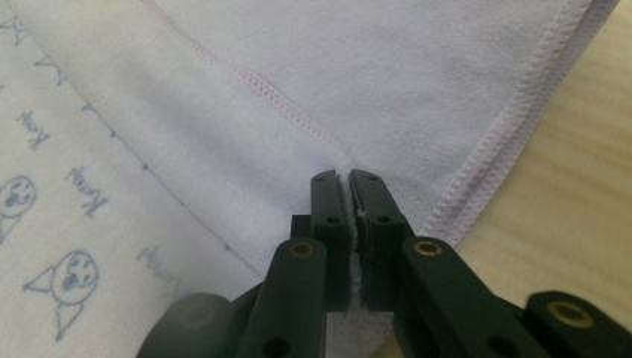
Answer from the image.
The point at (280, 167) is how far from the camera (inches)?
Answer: Around 5.0 in
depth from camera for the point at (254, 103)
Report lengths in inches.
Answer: Around 5.8 in
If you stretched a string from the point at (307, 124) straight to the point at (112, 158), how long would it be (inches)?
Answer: Around 3.9 in
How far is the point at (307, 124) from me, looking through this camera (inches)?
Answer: Around 5.5 in
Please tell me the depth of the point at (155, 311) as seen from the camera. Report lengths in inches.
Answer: Around 4.2 in
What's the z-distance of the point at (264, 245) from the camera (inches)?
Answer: Around 4.4 in
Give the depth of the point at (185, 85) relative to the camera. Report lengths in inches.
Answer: Around 6.4 in
